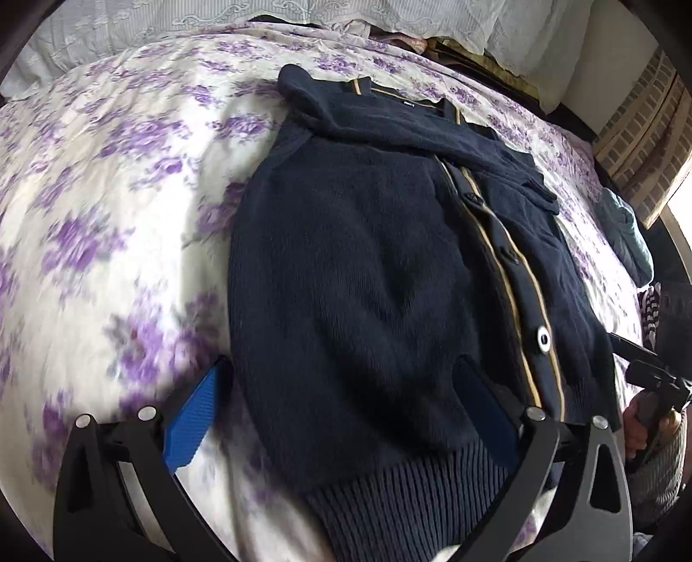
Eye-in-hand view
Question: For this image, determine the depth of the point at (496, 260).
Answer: 14.4cm

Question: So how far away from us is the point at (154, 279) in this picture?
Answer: 9.1cm

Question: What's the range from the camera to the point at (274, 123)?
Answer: 18.9cm

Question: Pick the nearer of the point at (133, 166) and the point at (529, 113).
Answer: the point at (133, 166)

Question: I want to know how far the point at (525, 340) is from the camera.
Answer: 11.7cm

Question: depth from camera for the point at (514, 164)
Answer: 26.2cm

